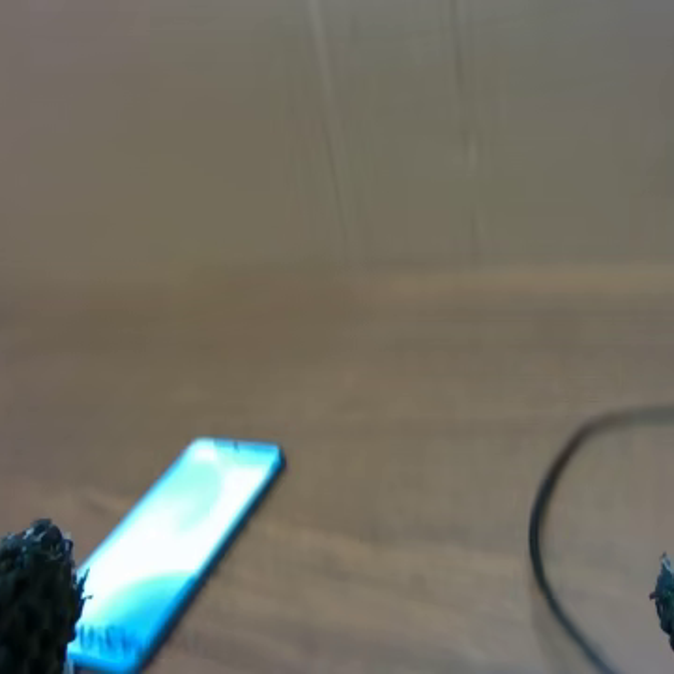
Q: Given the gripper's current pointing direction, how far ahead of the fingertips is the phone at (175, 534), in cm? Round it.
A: Approximately 20 centimeters.
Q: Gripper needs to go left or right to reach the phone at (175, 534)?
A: Pretty sure it's left.
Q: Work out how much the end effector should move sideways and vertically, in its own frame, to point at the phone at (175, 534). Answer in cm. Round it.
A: Go 12 centimeters to the left and 18 centimeters down.
